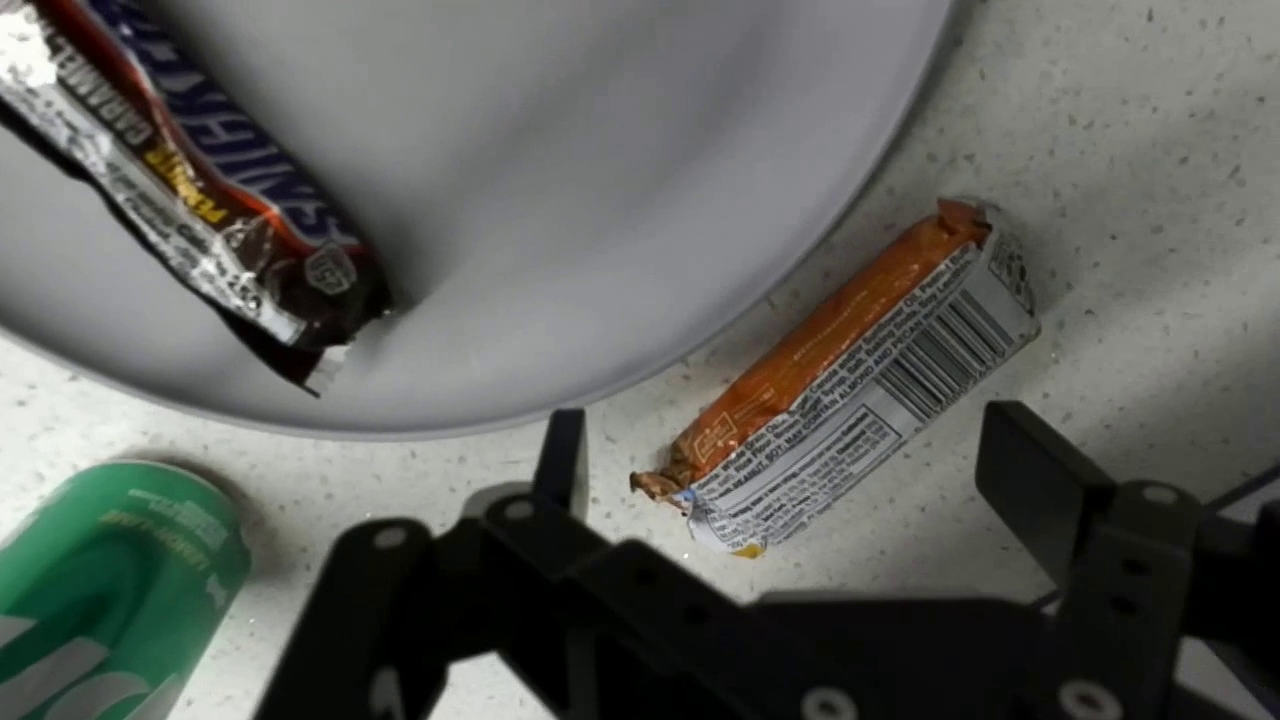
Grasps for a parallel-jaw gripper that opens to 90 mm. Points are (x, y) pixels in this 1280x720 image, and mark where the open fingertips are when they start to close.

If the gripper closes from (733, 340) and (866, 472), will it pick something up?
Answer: Yes

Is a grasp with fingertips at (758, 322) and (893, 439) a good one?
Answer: Yes

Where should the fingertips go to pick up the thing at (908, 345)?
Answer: [[642, 387], [837, 521]]

